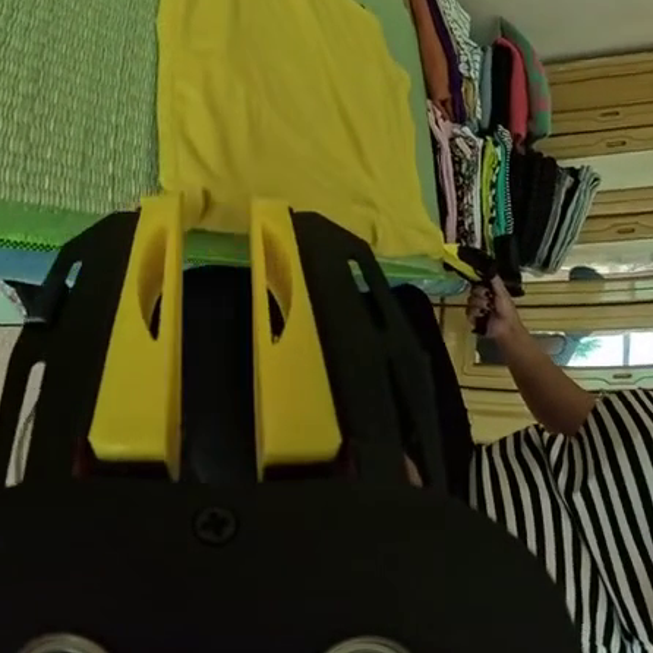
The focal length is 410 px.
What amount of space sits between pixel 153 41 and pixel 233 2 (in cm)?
17.5

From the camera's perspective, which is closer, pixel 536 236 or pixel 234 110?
pixel 234 110

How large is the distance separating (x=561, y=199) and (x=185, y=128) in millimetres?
2553

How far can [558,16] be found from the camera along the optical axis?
80.70 inches

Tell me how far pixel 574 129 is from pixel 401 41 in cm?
203.2

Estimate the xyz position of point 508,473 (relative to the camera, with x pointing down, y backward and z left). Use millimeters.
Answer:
(310, -818, -378)

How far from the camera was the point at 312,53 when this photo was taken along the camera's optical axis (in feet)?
2.09

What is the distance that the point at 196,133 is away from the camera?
0.41 meters

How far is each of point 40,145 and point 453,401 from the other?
1.14 metres

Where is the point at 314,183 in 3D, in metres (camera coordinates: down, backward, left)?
(-0.232, -0.656, 0.015)

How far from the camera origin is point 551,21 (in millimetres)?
2111

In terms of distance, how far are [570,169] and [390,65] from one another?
6.197 feet

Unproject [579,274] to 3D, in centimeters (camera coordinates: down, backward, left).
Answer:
(-26.7, -290.0, -192.3)

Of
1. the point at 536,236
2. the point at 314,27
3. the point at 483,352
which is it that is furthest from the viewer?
the point at 483,352

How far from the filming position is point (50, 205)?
284 millimetres

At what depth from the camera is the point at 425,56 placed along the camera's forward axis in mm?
1653

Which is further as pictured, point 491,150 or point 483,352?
point 483,352

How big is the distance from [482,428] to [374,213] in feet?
8.94

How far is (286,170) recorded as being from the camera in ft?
1.89

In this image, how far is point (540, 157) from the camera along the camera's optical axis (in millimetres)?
2324

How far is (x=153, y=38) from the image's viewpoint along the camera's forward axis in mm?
356

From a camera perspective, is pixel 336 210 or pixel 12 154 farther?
pixel 336 210

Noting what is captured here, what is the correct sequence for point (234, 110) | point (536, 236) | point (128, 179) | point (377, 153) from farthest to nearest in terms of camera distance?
point (536, 236)
point (377, 153)
point (234, 110)
point (128, 179)
